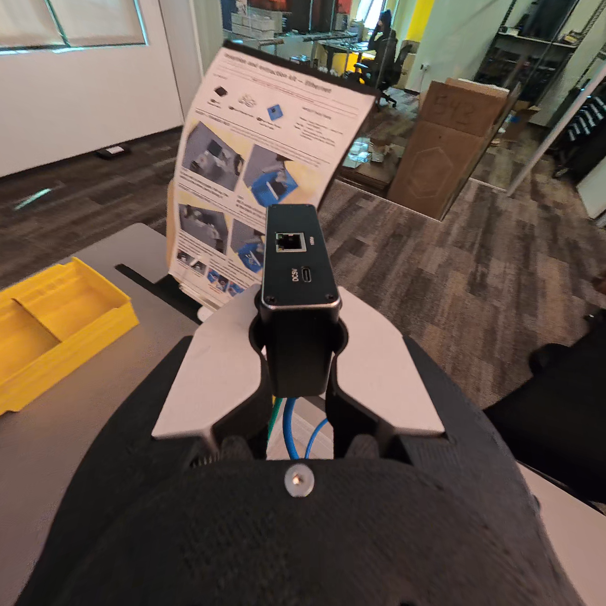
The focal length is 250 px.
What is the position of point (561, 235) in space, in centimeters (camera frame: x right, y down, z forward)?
(263.3, -69.0, 259.1)

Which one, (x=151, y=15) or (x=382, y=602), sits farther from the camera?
(x=151, y=15)

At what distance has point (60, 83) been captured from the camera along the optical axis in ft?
6.834

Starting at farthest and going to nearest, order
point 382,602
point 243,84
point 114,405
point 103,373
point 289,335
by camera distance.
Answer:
1. point 103,373
2. point 114,405
3. point 243,84
4. point 289,335
5. point 382,602

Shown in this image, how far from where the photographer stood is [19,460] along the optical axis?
1.497 ft

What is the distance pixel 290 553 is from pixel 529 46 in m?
6.945

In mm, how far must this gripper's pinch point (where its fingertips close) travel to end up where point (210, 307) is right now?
441

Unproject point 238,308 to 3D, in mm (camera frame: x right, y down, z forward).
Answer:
(-27, 2, 109)

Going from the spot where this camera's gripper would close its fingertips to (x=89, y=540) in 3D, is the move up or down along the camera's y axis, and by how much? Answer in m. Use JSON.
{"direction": "down", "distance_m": 0.049}

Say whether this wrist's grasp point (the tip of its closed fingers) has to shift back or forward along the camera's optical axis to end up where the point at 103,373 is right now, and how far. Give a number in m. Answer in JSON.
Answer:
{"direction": "forward", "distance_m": 0.419}

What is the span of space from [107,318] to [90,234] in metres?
1.782

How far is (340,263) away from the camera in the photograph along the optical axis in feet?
6.410

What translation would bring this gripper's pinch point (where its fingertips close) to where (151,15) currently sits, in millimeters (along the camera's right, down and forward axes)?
(-1412, -2682, 2234)

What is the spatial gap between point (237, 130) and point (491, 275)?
233.7 centimetres

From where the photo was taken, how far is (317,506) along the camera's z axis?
1.83 inches

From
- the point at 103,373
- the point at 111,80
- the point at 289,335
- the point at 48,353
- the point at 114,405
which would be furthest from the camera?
the point at 111,80

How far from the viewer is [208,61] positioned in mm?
2719

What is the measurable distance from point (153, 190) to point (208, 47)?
1.752 meters

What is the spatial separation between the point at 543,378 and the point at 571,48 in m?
6.326

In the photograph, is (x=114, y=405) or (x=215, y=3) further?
(x=215, y=3)

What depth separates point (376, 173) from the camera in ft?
8.835

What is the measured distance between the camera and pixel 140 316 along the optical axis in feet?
2.170

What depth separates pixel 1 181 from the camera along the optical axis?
2.090 metres

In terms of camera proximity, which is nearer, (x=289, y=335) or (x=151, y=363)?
(x=289, y=335)

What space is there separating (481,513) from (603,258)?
3.708m

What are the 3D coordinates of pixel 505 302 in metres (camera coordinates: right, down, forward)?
(1.502, -0.004, 1.889)

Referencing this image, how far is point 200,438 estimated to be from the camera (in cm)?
6.2
